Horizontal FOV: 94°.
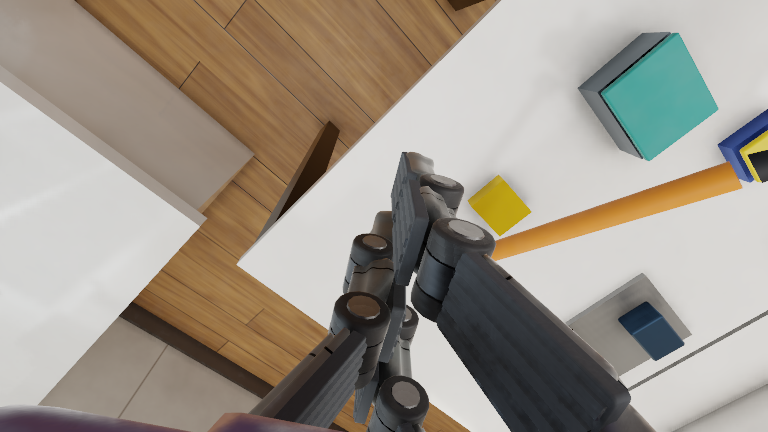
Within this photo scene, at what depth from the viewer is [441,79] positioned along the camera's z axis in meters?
0.398

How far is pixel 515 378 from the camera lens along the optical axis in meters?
0.060

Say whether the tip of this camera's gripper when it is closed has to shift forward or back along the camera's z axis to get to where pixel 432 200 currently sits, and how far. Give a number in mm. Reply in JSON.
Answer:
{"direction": "back", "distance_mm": 49}

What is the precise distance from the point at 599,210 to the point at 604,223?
0.47 inches

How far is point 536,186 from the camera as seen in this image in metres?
0.458

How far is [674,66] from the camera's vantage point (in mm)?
352

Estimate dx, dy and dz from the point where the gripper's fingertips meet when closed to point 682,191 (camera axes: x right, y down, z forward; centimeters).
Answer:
(22.5, -3.2, 12.9)

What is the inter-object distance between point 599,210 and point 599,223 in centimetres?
1.1

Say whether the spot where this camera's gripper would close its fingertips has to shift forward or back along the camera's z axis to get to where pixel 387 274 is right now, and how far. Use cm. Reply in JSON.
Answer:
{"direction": "back", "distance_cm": 3.7}

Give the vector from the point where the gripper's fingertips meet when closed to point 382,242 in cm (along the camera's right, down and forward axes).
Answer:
(-0.3, -0.4, -2.1)

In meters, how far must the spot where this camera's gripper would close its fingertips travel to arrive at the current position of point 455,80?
0.311

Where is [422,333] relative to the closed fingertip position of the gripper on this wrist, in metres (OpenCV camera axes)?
(0.057, 0.168, 0.411)

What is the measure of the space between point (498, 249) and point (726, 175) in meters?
0.190

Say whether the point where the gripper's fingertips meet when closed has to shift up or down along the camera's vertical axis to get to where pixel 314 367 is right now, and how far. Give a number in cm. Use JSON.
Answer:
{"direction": "down", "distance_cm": 1.7}

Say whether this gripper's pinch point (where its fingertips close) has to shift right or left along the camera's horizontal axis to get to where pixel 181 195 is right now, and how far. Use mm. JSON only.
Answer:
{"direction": "left", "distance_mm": 477}

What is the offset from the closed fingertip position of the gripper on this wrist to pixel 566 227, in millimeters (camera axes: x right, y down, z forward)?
(168, -3, 191)

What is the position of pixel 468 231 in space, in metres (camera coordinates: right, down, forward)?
(0.019, 0.004, 0.081)

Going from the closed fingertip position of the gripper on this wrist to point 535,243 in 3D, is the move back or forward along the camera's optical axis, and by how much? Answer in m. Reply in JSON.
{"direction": "forward", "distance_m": 0.214}

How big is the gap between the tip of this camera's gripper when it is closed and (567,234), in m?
0.256

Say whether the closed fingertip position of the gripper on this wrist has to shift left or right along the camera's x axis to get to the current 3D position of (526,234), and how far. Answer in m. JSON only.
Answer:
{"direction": "right", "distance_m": 0.142}
